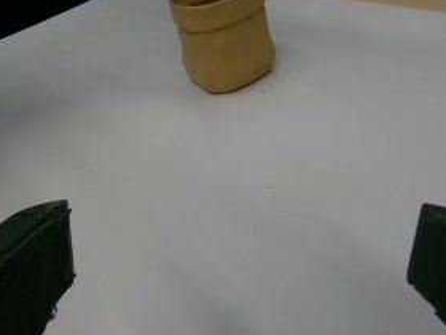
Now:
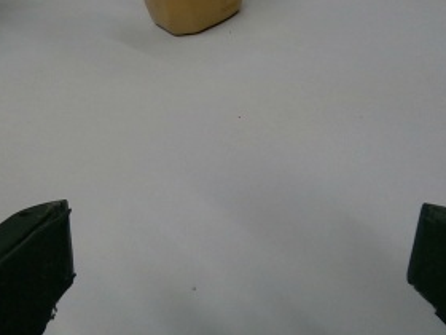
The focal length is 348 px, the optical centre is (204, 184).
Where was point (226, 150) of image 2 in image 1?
[258, 221]
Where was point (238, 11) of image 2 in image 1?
[270, 71]
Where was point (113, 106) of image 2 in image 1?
[151, 164]
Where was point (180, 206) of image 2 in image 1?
[213, 277]
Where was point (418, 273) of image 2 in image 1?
on the gripper
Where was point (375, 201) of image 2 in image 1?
[402, 289]
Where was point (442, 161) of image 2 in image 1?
out of view
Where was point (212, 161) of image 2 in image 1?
[244, 232]
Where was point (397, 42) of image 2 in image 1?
[427, 113]
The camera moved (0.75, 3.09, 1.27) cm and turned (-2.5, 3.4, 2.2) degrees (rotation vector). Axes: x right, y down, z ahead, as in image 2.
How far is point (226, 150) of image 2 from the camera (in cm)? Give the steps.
Match in image 1: (258, 221)
Lens distortion: small
Without the rotation = (258, 221) rotated by (2.5, -3.4, -2.2) degrees = (238, 204)
Disparity in y = 204 − 150 = 54 px
Pixels from centre = 204 − 184 = 20 px
Depth = (focal length × move down − pixels from centre × move ahead) ÷ disparity = (348 × 3.09 − 20 × 1.27) ÷ 54 = (1075.32 − 25.4) ÷ 54 = 1049.92 ÷ 54 = 19.4 cm
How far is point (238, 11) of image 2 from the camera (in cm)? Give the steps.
Match in image 1: (270, 71)
Lens distortion: small
Without the rotation = (270, 71) rotated by (2.5, -3.4, -2.2) degrees = (245, 53)
Disparity in y = 53 − 11 = 42 px
Pixels from centre = 53 − 184 = -131 px
Depth = (focal length × move down − pixels from centre × move ahead) ÷ disparity = (348 × 3.09 − (-131) × 1.27) ÷ 42 = (1075.32 − (-166.37)) ÷ 42 = 1241.69 ÷ 42 = 29.6 cm
